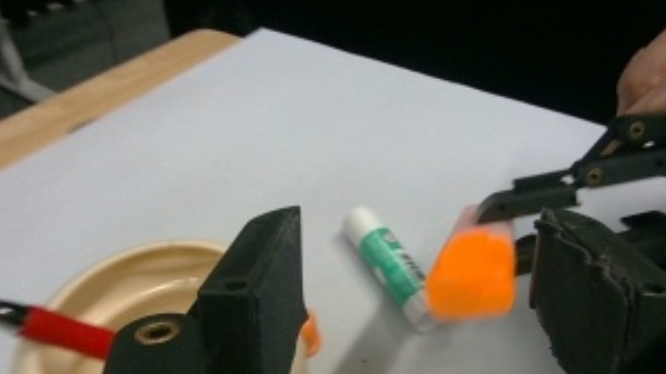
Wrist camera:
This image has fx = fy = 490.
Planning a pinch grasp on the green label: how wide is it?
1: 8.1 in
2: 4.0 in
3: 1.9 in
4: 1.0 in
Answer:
4
